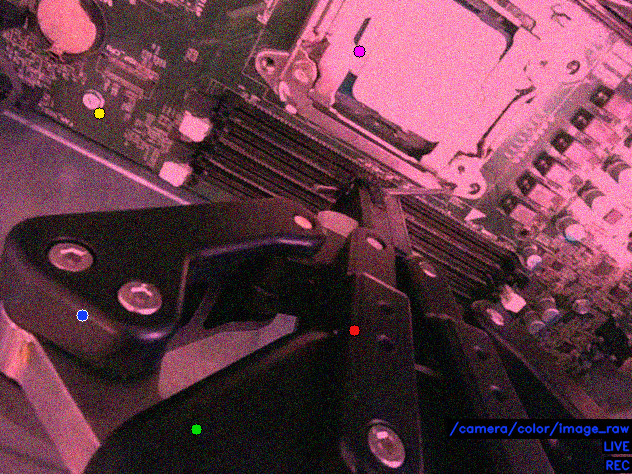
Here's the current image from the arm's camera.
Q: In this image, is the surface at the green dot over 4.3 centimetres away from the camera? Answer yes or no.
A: Yes.
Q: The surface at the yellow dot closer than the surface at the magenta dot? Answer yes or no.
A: No.
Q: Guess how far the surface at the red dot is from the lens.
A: Around 8.4 centimetres.
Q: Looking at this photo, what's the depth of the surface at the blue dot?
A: Around 6.9 centimetres.
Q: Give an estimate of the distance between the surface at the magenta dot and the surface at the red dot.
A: Around 11.5 centimetres.
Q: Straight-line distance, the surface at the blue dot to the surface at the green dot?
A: Around 2.3 centimetres.
